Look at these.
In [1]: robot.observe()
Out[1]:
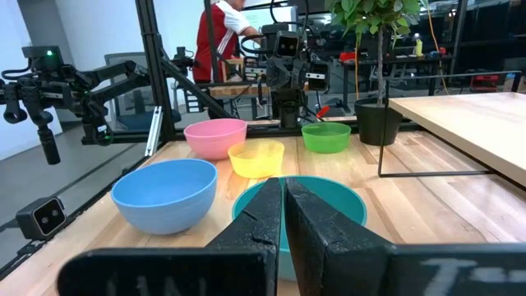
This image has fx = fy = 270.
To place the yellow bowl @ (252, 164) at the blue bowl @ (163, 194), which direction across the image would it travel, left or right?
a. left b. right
a.
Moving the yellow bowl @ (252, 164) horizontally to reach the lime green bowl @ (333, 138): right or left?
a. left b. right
b.
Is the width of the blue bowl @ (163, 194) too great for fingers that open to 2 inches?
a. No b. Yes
b.
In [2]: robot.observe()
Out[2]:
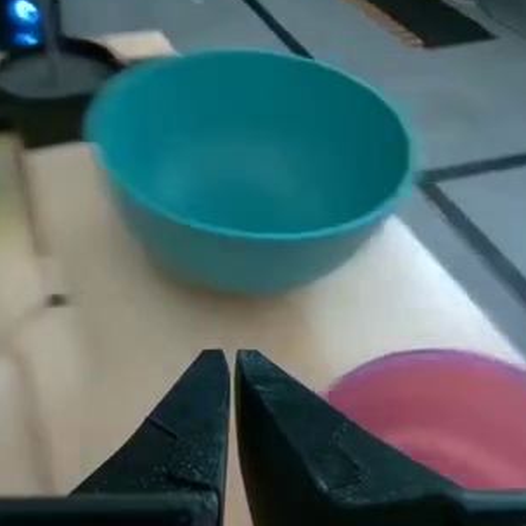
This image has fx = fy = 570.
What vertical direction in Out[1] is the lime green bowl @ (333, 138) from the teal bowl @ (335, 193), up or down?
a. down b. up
b.
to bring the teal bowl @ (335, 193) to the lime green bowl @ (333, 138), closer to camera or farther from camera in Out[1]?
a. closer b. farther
b.
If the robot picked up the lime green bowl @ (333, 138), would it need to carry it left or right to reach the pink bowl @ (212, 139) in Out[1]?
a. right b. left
b.
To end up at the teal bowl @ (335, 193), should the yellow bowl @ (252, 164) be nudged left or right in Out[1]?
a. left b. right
b.
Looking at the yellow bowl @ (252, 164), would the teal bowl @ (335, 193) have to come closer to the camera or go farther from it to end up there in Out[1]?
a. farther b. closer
a.
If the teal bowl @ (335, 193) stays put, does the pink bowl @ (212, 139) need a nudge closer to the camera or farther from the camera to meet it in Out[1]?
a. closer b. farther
a.
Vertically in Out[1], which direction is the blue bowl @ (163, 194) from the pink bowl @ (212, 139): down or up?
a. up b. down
b.
